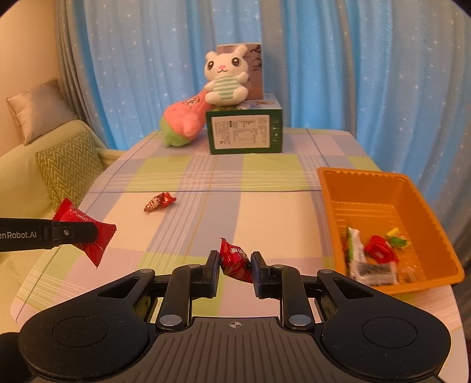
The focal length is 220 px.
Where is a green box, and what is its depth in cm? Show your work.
Pixel: (249, 127)
Edge pixels: (206, 124), (282, 122)
Size in pixels = sqrt((282 - 206)**2 + (124 - 122)**2) = 76 px
True size ~ 20.5 cm
Distance = focal length * true size / size in pixels = 220 * 20.5 / 76 = 59.3 cm
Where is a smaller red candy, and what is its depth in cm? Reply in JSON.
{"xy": [378, 247], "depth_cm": 29.0}
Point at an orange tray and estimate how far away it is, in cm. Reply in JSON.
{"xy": [373, 202], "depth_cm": 40.6}
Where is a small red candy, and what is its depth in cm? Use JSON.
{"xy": [67, 213], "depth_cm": 16.9}
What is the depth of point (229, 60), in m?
0.512
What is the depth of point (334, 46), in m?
0.599
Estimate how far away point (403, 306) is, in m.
0.052
